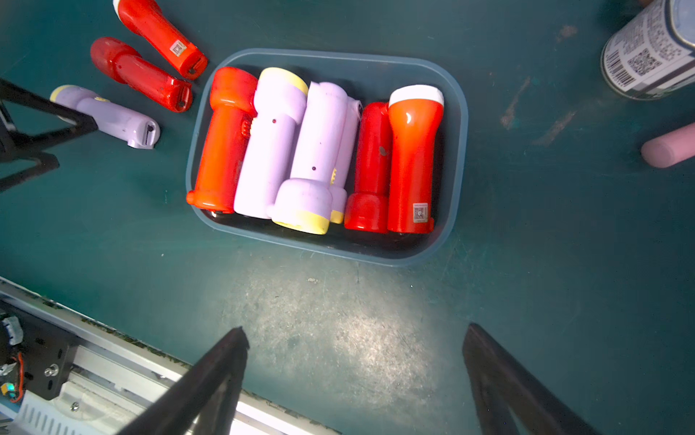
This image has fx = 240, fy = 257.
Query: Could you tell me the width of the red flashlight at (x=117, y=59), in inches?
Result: approx. 1.3 in
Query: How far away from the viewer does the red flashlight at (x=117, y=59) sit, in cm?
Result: approx. 29.0 cm
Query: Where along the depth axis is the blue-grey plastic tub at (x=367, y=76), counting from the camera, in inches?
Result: approx. 9.0 in
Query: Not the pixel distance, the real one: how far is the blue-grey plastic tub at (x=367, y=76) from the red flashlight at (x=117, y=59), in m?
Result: approx. 0.305 m
